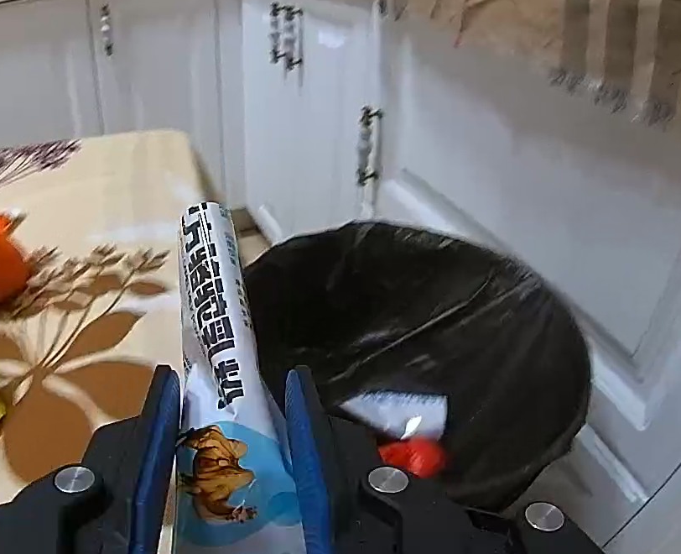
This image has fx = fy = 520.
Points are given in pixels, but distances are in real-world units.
1. I'm wondering how far the spot at x=62, y=342 is from the spot at x=2, y=139. Roughly is fine. Use a full sentence.
The vector from the spot at x=2, y=139 to the spot at x=62, y=342 has a length of 1.05 metres.
2. I'm wondering how far the spot at x=610, y=166 is from the spot at x=347, y=396. Roughly is fine. Use a full sentence.
The vector from the spot at x=347, y=396 to the spot at x=610, y=166 has a length of 0.30 metres.
3. I'm wondering how far the spot at x=6, y=13 is from the spot at x=565, y=441. Roughly is fine. Use a full sentence.
The vector from the spot at x=565, y=441 to the spot at x=6, y=13 has a length of 1.19 metres.
4. Tell me how far into the scene the spot at x=610, y=166 sits, measured from the camera. Roughly is fine. Use a full sentence.
The spot at x=610, y=166 has a depth from the camera of 0.39 metres.
